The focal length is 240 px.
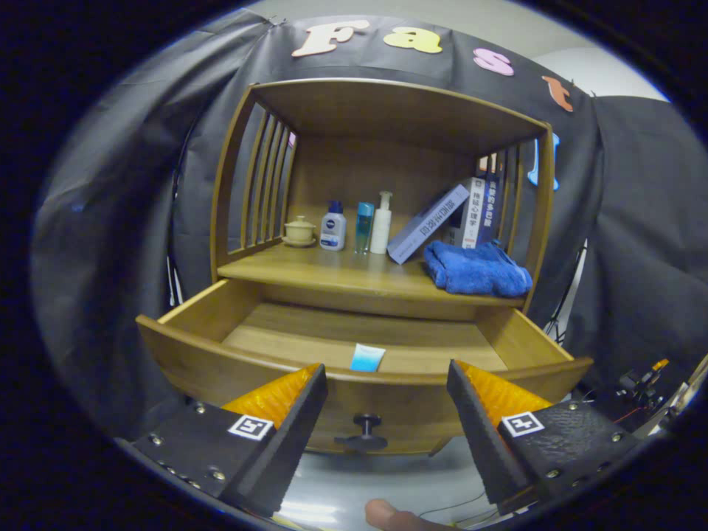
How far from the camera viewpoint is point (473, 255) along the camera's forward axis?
43.8 centimetres

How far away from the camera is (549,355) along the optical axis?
0.764 ft

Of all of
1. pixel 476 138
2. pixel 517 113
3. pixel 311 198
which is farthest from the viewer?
pixel 311 198

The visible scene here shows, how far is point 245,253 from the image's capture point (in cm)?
46.2

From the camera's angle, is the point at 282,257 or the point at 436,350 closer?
the point at 436,350

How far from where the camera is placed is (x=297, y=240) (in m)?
0.596

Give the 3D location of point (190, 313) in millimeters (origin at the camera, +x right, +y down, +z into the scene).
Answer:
(-229, 70, 272)

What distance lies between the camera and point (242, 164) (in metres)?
0.640

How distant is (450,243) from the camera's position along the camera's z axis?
596mm

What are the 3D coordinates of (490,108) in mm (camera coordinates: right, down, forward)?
(223, -329, 289)

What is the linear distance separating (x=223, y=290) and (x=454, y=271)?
37.6 cm

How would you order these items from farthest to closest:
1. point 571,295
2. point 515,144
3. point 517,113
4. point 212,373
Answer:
point 571,295 > point 515,144 > point 517,113 > point 212,373

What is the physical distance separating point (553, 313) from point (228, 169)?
4.213 feet

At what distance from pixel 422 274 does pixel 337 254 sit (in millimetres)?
214

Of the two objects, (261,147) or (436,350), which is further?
(261,147)

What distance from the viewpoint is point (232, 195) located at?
66.4 cm

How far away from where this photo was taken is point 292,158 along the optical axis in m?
0.614

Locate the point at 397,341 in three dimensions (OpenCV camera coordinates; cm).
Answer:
(7.5, 15.6, 40.9)

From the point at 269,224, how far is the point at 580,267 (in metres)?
1.237

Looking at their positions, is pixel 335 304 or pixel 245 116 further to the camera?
pixel 335 304

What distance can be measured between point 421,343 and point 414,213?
0.427m

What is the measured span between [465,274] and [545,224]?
176 mm

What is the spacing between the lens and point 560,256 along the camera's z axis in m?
0.709
